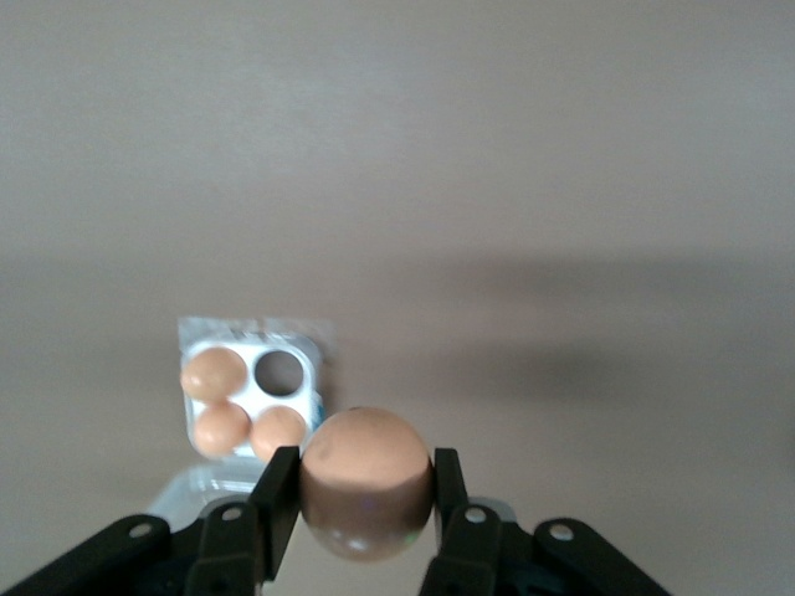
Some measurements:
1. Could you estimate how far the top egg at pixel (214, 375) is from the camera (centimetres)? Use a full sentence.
The distance from the camera to the top egg at pixel (214, 375) is 34 cm.
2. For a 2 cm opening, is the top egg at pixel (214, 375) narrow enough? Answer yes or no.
no
